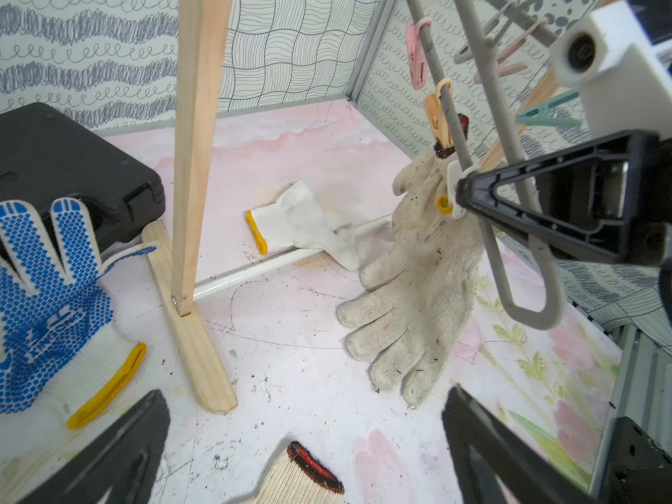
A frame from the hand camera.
Query: Determine the axial distance between the fingertips and the white glove at (300,218). Answer in a sentence.
Result: Ignoring sideways offset, the white glove at (300,218) is ahead of the fingertips along the gripper's axis by 30.0 centimeters.
Query: Which direction and how far sideways to align the fingertips with the white rod at (256,269)? Answer in a sentence.
Result: Measured left/right from the fingertips, the white rod at (256,269) sits 5.8 centimeters left.
Query: My fingers vs the white glove at (300,218): how far apart, left to right? Answer in a sentence.
Result: To line the gripper up with the white glove at (300,218), it needs to move 0.7 centimeters left.
Query: Tell me the along-axis distance from the gripper's tips to the white rod at (256,269). Answer in a sentence.
Result: The gripper's remaining advance to be level with the white rod at (256,269) is 22.5 centimeters.
